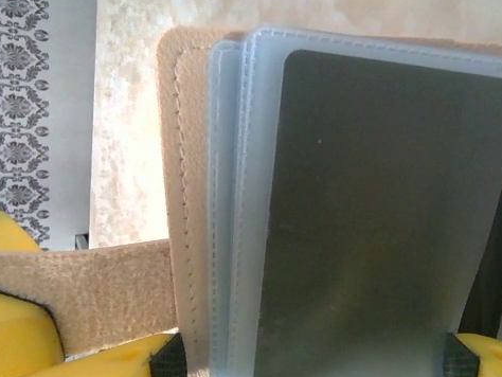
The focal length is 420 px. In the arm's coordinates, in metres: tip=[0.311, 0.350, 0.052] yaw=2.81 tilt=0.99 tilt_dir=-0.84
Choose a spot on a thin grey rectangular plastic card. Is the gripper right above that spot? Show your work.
Thin grey rectangular plastic card: pixel (374, 160)
Going straight down, the gripper lands at: (317, 354)
Gap right in the image: about 0.017 m
Gap up in the image: about 0.043 m
Image right, in the arm's axes = (cos(yaw), sin(yaw)) = (cos(2.81), sin(2.81)) = (-0.946, 0.326)
Image up, in the arm's axes = (-sin(yaw), cos(yaw)) = (-0.326, -0.946)
Move = gap right * image right + gap up * image up = 0.017 * (-0.946, 0.326) + 0.043 * (-0.326, -0.946) = (-0.030, -0.035) m
New position = tip + move = (0.311, 0.350) + (-0.030, -0.035) = (0.281, 0.315) m
Length of the move = sqrt((-0.030)^2 + (-0.035)^2) = 0.046 m
Lined up (within 0.02 m)? 0.046 >= 0.02, so no
